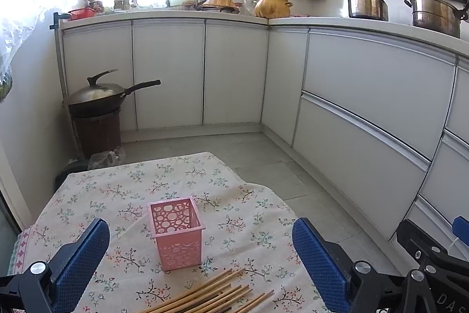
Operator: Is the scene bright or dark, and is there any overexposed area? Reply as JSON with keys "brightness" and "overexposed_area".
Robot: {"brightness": "bright", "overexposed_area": "top left corner"}
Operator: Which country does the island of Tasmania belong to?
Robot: Tasmania belongs to Australia.
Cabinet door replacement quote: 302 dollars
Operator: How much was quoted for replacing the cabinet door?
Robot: 302 dollars
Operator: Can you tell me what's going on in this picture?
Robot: A gripper with blue pads is poised over a flower-patterned tablecloth holding a pink openwork container and some thin sticks, in a kitchen with pale cabinets.
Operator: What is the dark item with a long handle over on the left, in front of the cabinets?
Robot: A lidded pan
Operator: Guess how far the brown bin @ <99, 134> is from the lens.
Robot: 99.4 centimetres
